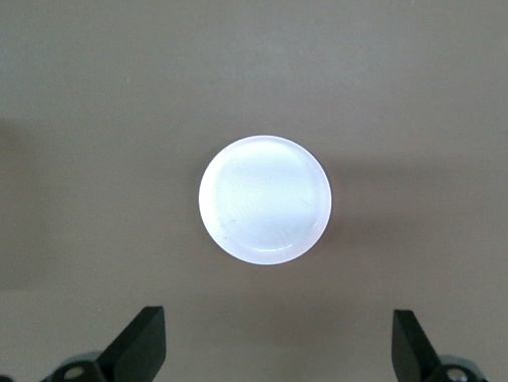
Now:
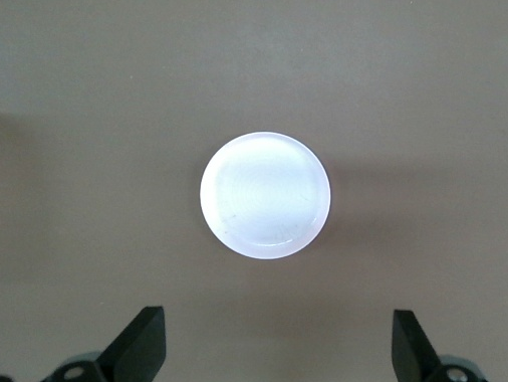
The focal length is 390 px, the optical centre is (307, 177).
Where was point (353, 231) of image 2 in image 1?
[355, 236]
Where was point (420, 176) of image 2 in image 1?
[422, 179]
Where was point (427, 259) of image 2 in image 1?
[430, 264]
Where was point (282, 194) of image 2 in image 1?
[282, 198]
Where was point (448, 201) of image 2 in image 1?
[451, 204]
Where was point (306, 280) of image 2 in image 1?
[307, 286]
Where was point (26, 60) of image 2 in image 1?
[21, 64]
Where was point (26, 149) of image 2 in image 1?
[22, 154]
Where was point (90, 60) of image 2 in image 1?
[86, 64]
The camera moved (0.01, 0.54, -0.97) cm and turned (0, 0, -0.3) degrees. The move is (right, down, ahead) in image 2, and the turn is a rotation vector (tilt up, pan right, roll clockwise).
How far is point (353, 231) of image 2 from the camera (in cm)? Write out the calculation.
In image 1: (355, 236)
Lens distortion: small
Corrected for the turn = (355, 236) rotated by (0, 0, 0.3) degrees = (355, 236)
Parallax in y = 236 - 231 = 5 px, too small to triangulate
Depth by eye: about 58.2 cm
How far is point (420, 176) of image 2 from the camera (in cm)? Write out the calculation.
In image 1: (422, 179)
Lens distortion: small
Corrected for the turn = (422, 179) rotated by (0, 0, 0.3) degrees = (422, 180)
Parallax in y = 180 - 176 = 4 px, too small to triangulate
Depth by eye: about 56.8 cm
